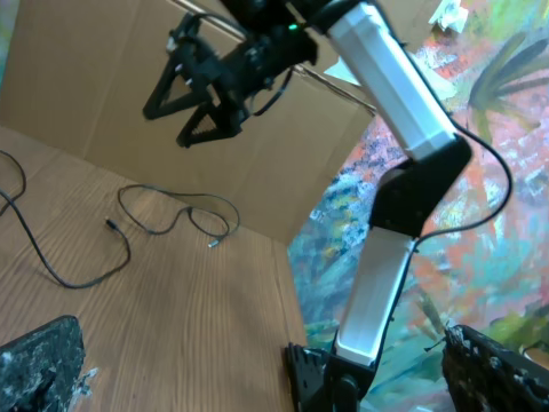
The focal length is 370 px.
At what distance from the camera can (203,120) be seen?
1.658 ft

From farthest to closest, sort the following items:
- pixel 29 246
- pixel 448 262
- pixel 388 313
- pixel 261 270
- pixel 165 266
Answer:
pixel 448 262
pixel 261 270
pixel 165 266
pixel 29 246
pixel 388 313

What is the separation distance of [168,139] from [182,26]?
48.7 centimetres

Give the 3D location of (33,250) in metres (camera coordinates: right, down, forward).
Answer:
(-0.398, 0.073, 0.602)

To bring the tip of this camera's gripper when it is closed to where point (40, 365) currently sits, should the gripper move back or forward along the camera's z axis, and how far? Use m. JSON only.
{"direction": "back", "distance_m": 0.019}

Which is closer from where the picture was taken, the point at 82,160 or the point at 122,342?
the point at 122,342

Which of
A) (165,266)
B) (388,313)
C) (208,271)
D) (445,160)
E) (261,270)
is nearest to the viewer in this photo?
(445,160)

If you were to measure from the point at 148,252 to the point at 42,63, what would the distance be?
48.2 cm

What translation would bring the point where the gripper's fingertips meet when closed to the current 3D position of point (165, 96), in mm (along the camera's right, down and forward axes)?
(-119, -155, 316)

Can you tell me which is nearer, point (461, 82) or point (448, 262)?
point (461, 82)

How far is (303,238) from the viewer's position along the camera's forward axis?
110.9cm

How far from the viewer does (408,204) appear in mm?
423

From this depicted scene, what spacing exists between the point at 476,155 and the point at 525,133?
0.462 ft

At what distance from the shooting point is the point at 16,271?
1.803 ft

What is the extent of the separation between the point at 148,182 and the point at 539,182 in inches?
44.04

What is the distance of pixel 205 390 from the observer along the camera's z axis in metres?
0.547

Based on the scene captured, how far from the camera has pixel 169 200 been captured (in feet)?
3.140

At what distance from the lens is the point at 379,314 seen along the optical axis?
1.553ft

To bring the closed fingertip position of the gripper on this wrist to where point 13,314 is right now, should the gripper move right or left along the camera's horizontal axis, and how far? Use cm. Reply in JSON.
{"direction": "left", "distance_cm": 35.3}

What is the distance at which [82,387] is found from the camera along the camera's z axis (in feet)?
1.512

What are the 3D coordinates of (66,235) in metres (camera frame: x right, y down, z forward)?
(-0.378, 0.053, 0.667)

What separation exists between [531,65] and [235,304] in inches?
36.72

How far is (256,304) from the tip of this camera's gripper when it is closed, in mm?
705

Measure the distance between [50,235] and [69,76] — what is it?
15.21 inches

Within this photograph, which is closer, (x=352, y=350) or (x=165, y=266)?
(x=352, y=350)

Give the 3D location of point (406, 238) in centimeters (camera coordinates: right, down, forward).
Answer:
(15.6, 3.9, 44.2)

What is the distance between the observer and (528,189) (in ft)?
3.639
